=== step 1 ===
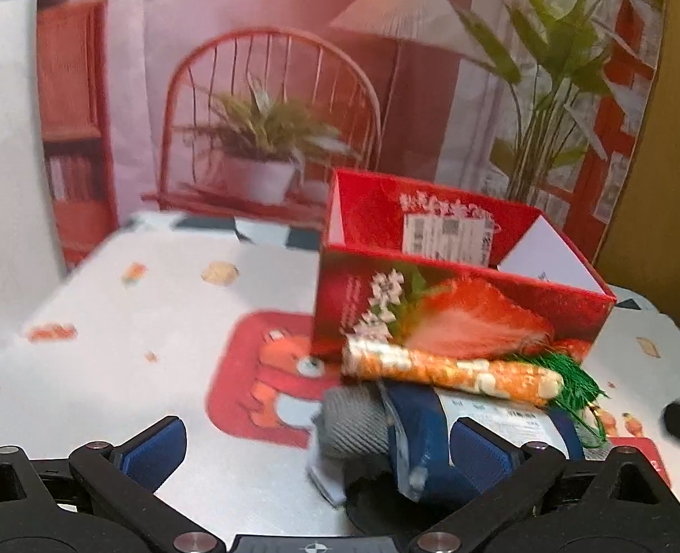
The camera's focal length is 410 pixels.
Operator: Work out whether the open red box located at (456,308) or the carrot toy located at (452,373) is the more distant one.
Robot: The open red box.
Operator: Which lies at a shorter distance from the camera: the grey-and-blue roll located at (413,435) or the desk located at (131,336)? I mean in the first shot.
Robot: The grey-and-blue roll.
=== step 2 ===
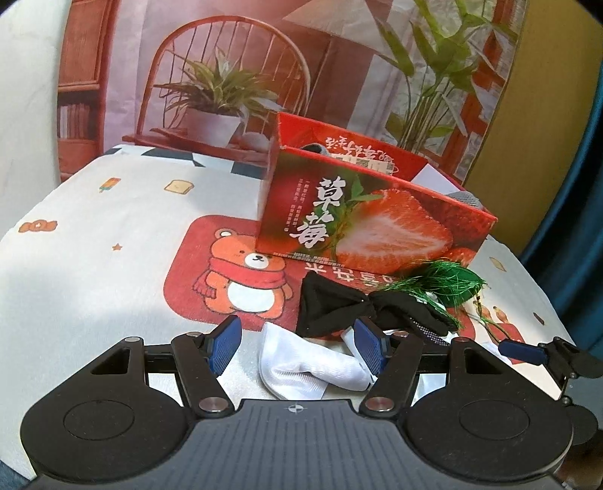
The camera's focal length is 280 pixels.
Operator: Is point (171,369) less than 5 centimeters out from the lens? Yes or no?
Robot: No.
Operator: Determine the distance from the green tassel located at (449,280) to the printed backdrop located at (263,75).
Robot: 55.1 centimeters.
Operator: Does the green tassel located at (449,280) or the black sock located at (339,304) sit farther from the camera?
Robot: The green tassel.
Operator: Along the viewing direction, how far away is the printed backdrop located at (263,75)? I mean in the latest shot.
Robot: 52.9 centimeters.
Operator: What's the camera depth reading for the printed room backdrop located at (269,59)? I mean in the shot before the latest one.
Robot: 61.1 centimeters.
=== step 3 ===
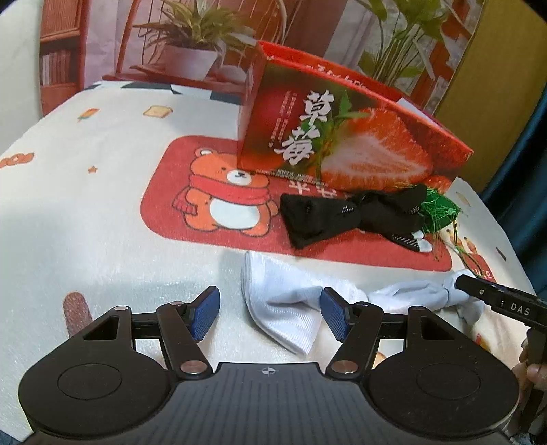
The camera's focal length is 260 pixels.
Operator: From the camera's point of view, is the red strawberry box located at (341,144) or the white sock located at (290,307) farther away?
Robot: The red strawberry box.
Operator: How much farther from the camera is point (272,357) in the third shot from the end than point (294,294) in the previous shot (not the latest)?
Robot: 10.6 centimeters.
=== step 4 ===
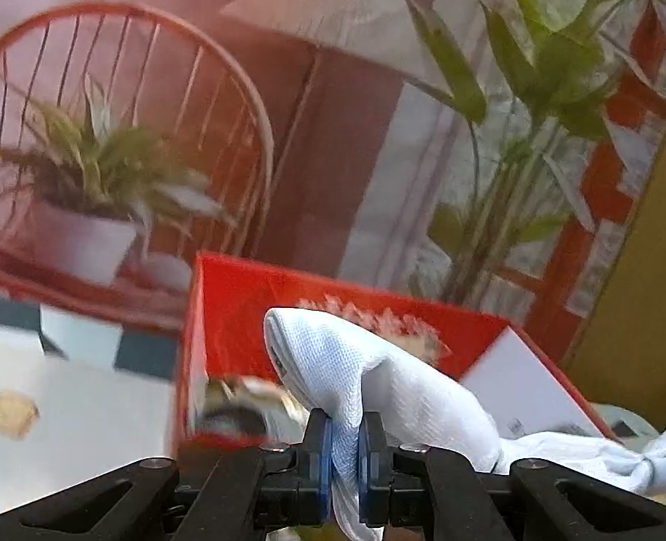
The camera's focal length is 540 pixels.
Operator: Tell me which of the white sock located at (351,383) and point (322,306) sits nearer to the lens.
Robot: The white sock located at (351,383).
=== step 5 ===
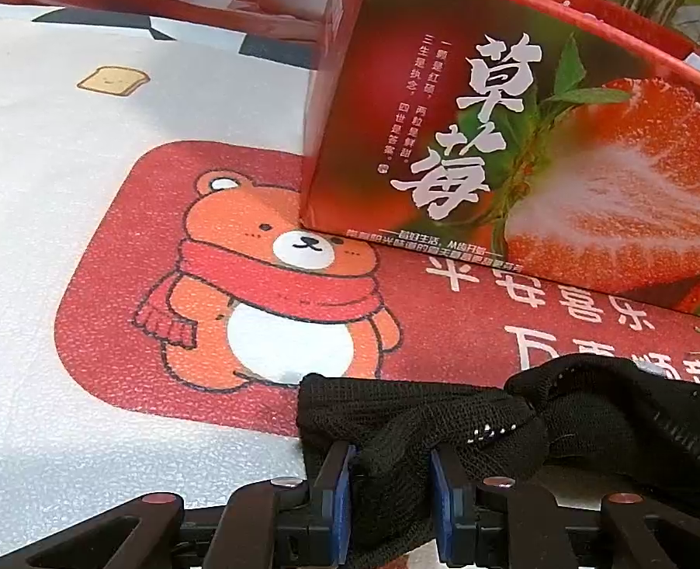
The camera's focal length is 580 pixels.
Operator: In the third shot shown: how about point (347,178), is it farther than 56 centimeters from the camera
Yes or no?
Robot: No.
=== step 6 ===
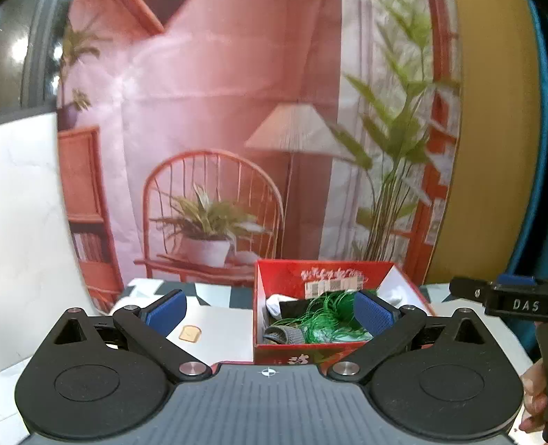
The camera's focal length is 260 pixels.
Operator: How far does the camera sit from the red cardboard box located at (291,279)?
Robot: 49.0 centimeters.
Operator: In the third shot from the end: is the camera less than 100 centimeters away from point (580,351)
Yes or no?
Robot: Yes.
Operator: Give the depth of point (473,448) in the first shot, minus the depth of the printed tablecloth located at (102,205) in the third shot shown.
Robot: -6.9 centimeters.
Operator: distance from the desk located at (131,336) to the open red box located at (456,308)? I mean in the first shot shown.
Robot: 31.6 centimeters.
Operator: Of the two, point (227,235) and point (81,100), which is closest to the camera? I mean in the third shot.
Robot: Point (227,235).
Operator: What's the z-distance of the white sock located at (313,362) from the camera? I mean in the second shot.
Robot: 19.5 centimeters.
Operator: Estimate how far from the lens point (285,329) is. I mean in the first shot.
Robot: 42.0 centimeters.
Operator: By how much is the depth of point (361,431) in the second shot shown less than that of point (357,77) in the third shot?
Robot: 32.2 centimeters.
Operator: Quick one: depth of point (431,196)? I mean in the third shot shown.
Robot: 27.1 centimeters.
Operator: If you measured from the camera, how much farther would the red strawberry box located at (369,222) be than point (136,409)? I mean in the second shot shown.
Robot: 24.1 centimeters.
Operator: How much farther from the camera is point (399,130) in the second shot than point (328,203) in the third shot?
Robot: 39.4 centimeters.
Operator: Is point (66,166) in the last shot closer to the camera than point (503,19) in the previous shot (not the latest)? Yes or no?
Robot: No.
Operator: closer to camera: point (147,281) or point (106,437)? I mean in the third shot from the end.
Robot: Point (106,437).
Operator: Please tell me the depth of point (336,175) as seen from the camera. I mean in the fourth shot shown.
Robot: 60.5 centimeters.
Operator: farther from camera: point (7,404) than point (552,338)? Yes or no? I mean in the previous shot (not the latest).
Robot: No.
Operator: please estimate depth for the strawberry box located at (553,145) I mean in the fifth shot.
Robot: 21.9 centimeters.
